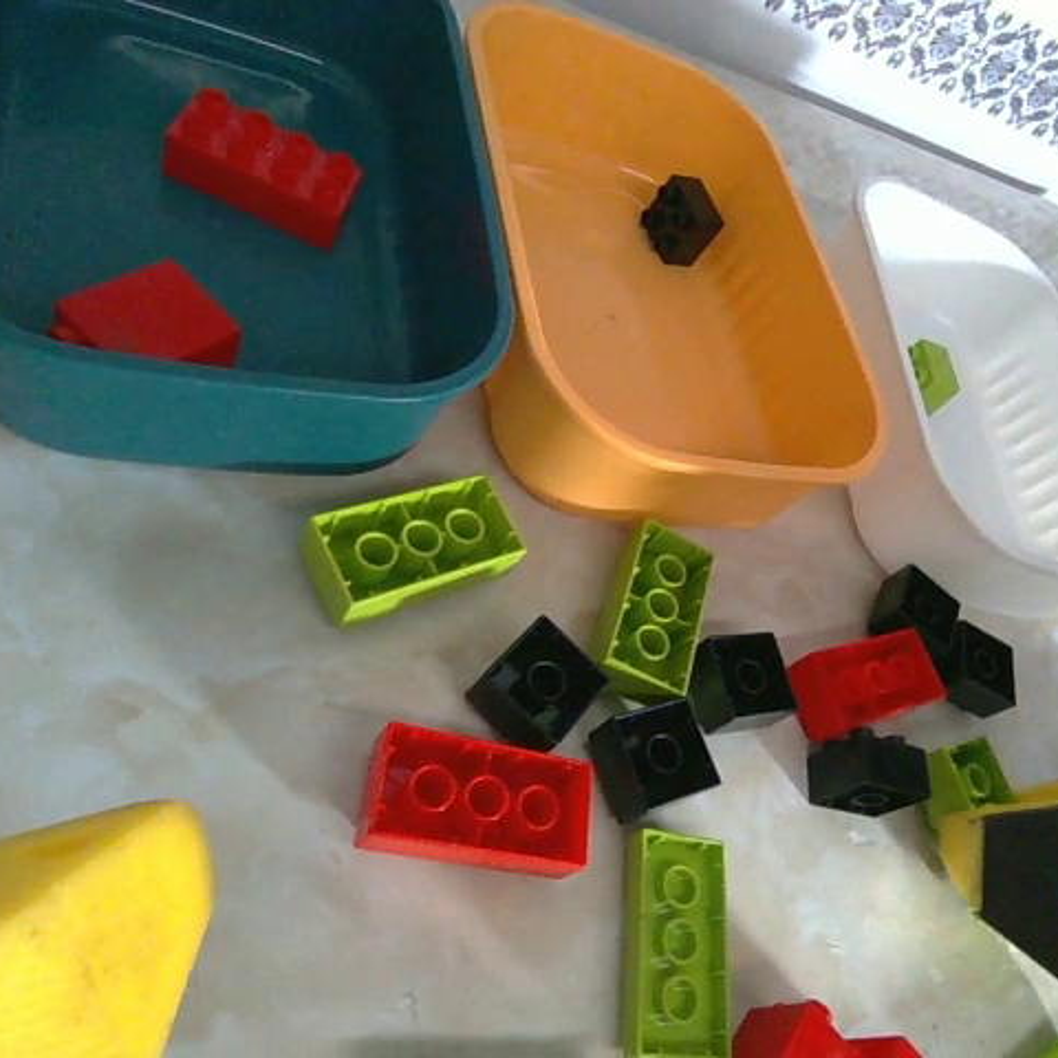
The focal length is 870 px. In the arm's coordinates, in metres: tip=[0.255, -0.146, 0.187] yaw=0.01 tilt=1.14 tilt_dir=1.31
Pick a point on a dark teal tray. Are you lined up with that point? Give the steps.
Dark teal tray: pixel (230, 411)
Where the gripper would land if lowered straight down: (294, 1012)
Gap right in the image: about -0.059 m
Gap up in the image: about 0.136 m
Image right, in the arm's axes = (cos(yaw), sin(yaw)) = (cos(0.01), sin(0.01)) = (1.000, 0.010)
Image up, in the arm's axes = (-sin(yaw), cos(yaw)) = (-0.010, 1.000)
Move = gap right * image right + gap up * image up = -0.059 * (1.000, 0.010) + 0.136 * (-0.010, 1.000) = (-0.060, 0.135) m
New position = tip + move = (0.255, -0.146) + (-0.060, 0.135) = (0.195, -0.011) m
Length of the move = sqrt((-0.060)^2 + 0.135^2) = 0.148 m
Lined up (within 0.02 m)? 0.148 >= 0.02, so no
